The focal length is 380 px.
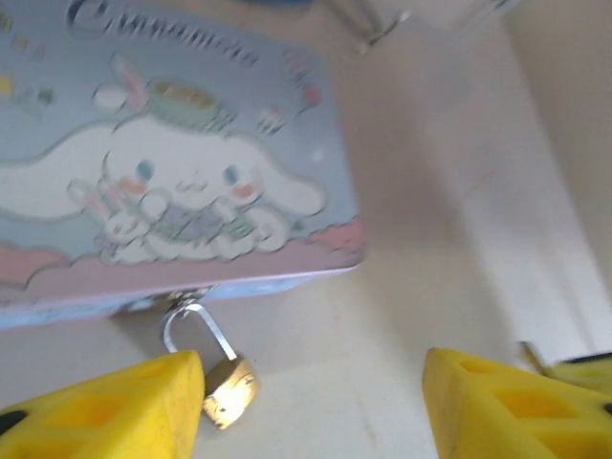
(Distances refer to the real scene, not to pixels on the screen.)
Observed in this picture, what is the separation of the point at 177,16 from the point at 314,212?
11.0cm

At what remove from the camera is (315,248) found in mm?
175

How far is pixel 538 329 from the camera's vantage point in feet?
1.246

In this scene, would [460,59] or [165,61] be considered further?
[460,59]

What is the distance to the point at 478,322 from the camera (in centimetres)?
33.3

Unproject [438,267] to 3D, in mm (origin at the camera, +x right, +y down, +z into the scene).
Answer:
(115, 33, 328)

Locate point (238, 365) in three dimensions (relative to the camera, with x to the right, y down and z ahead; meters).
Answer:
(-0.034, 0.069, 0.190)

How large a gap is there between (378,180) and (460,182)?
0.394 ft

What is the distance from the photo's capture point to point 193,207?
0.150 m

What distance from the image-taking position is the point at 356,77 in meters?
0.356

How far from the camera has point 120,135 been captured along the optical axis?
0.144 metres

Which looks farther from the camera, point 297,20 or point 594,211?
point 594,211

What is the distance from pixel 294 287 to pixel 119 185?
133mm

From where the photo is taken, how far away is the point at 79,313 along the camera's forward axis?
16.9 cm

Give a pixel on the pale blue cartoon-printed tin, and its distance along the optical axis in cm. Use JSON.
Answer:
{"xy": [173, 163], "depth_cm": 15.2}

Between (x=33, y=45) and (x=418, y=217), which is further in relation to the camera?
(x=418, y=217)

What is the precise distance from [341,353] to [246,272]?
0.126m

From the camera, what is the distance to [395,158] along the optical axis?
0.346m
